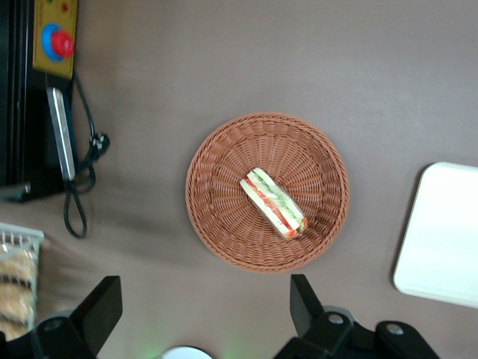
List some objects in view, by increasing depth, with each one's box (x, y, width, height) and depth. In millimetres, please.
wrapped sandwich: [240, 168, 67, 71]; 468 mm
black electrical box: [0, 0, 76, 200]; 503 mm
brown wicker basket: [186, 113, 163, 160]; 545 mm
white plastic tray: [394, 162, 84, 145]; 564 mm
packaged bread: [0, 244, 37, 39]; 623 mm
packaged bread: [0, 282, 34, 41]; 629 mm
white plastic basket: [0, 222, 44, 109]; 631 mm

